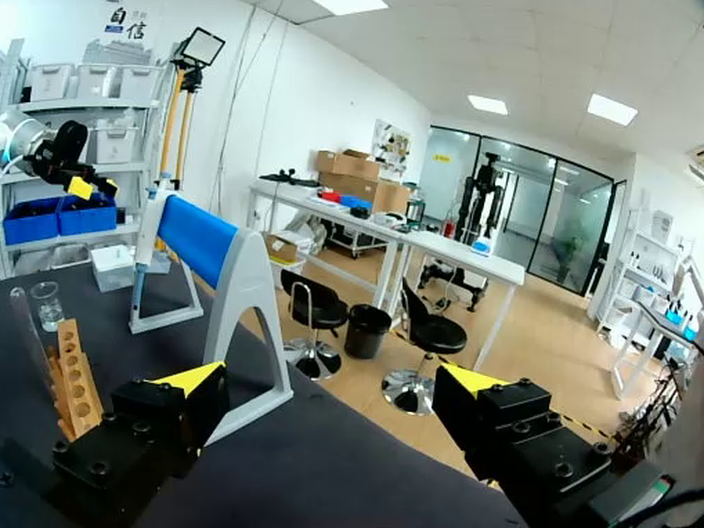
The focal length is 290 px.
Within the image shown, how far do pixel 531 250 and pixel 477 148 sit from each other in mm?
2215

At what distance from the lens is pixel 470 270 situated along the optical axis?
1539mm

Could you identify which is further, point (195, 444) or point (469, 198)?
point (469, 198)

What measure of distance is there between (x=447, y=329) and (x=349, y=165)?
2603 mm

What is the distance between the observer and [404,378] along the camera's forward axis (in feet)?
5.233

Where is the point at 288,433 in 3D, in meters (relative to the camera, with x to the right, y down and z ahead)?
(-0.084, 0.232, 0.345)

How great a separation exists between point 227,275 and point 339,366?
1.470 metres

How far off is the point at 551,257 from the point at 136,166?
19.664ft

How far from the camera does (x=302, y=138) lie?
3.152 metres

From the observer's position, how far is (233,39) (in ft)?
6.360

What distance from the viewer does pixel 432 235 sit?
2.007 meters

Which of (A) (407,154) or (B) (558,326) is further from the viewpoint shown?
(A) (407,154)

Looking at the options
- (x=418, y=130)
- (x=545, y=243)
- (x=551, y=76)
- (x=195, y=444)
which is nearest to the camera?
(x=195, y=444)

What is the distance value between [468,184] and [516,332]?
1.595 metres

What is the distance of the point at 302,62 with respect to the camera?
267.6 cm

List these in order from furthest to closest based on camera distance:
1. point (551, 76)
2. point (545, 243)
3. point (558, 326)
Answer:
point (545, 243), point (558, 326), point (551, 76)

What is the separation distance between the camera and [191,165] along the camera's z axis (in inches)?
87.20

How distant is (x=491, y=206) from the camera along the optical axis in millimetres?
2754

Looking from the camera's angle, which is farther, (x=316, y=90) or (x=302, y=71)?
(x=316, y=90)

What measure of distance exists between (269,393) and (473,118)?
230.56 inches

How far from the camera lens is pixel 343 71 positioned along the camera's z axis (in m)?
3.191

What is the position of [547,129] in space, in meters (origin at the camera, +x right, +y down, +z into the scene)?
(3.296, -2.228, 3.691)

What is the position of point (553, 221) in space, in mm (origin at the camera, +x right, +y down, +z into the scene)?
(3744, -771, 4417)
